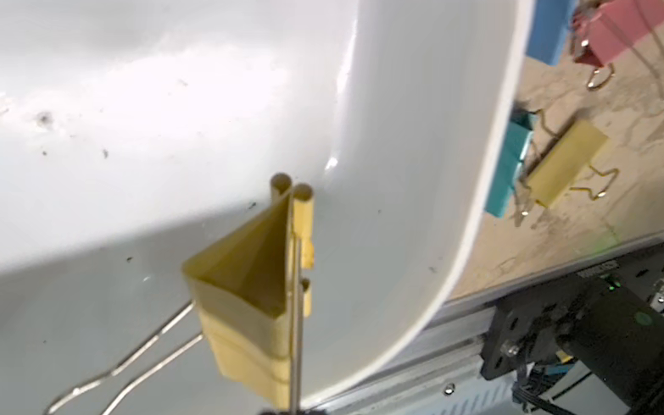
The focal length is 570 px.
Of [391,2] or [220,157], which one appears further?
[220,157]

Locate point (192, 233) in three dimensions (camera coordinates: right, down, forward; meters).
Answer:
(-0.053, 0.008, 0.212)

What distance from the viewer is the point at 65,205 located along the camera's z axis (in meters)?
0.179

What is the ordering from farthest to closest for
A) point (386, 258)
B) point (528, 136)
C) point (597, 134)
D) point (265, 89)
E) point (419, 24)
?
1. point (597, 134)
2. point (528, 136)
3. point (386, 258)
4. point (265, 89)
5. point (419, 24)

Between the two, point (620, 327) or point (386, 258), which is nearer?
point (386, 258)

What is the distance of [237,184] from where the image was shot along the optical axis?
21.1 cm

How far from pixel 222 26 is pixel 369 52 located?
53mm

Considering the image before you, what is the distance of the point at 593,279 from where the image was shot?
0.447 m

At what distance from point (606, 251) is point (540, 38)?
9.70 inches

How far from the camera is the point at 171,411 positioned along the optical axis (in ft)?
0.599

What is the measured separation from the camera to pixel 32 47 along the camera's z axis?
14.7 centimetres

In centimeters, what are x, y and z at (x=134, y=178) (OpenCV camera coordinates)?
(-6.6, -1.0, 18.7)

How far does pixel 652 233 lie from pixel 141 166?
0.438 meters

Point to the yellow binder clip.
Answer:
(246, 305)

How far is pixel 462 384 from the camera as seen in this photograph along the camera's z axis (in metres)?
0.436

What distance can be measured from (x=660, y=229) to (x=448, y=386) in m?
0.221

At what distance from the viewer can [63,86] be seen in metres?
0.157

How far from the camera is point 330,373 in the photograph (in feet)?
0.651
